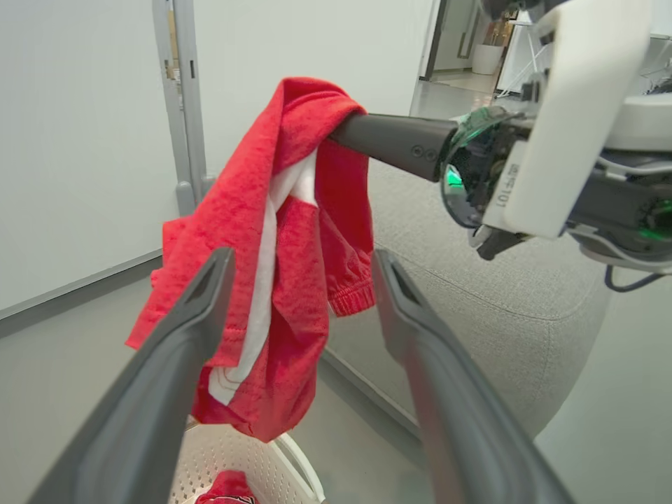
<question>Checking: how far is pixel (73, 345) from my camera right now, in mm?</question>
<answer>Around 634mm.</answer>
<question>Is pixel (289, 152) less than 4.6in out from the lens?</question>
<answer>no</answer>
